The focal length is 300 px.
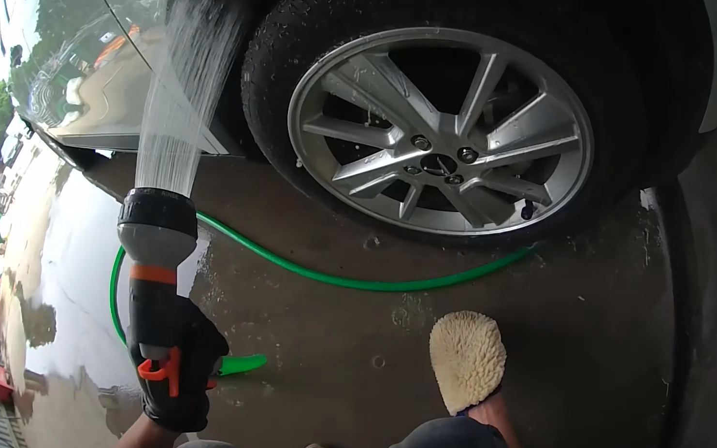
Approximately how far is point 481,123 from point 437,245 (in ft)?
1.196

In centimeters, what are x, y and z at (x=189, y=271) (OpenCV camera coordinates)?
(-53.7, 16.6, 83.6)

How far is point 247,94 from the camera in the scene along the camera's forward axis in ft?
1.203

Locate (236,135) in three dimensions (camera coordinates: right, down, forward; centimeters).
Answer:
(-22.2, -15.6, 49.0)

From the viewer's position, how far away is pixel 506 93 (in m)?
0.333

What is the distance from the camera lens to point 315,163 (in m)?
0.515

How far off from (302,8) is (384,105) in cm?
16.4

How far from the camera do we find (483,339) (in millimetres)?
473

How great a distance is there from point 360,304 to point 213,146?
48.4 cm

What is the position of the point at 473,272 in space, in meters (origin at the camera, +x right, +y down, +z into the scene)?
(0.260, 0.115, 0.636)

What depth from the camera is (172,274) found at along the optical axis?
0.163 meters

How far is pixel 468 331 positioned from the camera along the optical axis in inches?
20.26

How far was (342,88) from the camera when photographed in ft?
1.125

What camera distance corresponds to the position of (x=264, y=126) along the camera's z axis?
419 mm

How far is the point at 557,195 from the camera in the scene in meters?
0.409

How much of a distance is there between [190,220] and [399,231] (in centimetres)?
60.2
